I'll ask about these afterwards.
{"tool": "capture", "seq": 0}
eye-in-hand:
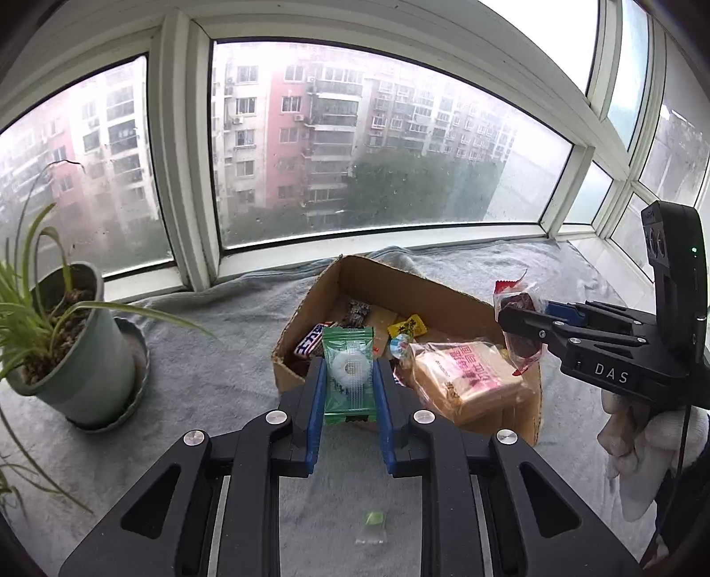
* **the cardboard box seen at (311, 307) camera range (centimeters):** 28
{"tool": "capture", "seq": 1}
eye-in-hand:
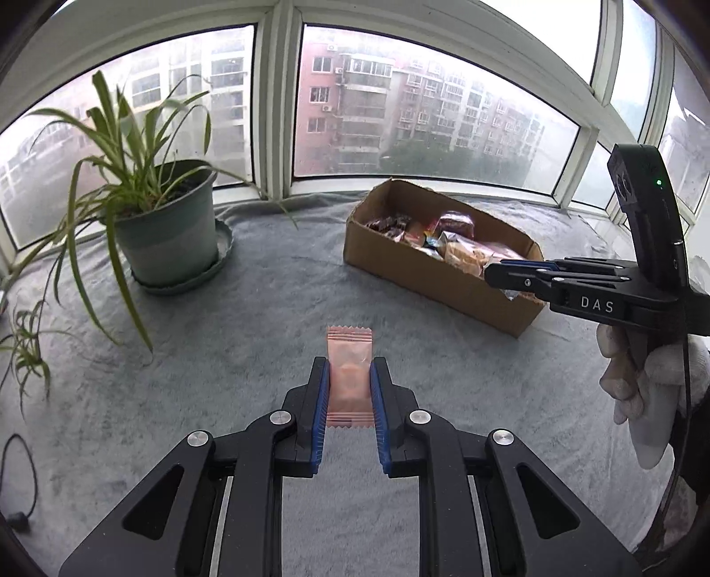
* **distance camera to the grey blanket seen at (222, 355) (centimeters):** 24
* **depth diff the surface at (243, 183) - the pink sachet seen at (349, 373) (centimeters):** 31
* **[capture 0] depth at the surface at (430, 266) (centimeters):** 44
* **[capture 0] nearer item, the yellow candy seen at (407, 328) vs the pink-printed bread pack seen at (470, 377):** pink-printed bread pack
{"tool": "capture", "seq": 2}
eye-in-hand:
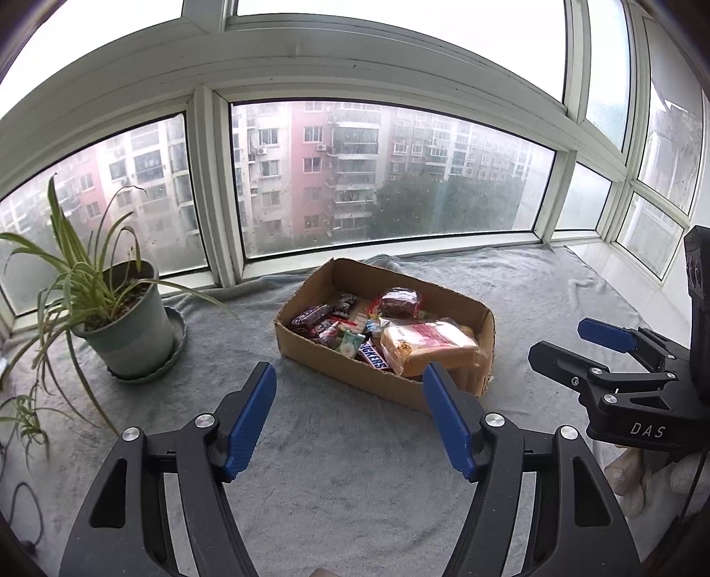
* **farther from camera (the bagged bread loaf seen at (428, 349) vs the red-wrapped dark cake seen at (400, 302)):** red-wrapped dark cake
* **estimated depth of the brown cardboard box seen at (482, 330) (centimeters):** 36
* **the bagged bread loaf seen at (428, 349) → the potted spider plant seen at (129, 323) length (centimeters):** 34
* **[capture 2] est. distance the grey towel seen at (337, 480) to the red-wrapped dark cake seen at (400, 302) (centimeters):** 24
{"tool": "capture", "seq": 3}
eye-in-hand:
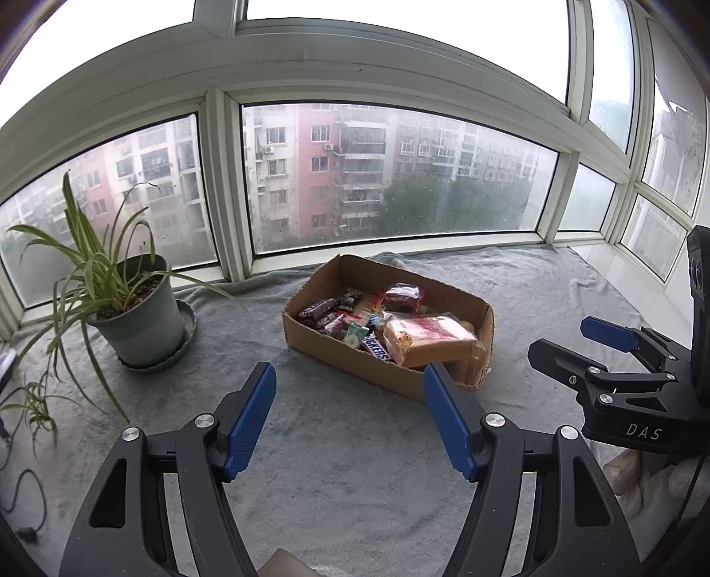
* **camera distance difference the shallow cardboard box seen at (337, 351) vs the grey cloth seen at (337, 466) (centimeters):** 7
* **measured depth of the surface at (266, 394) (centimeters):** 10
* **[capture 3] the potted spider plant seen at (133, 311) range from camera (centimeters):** 24
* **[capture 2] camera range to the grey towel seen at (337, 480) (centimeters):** 23
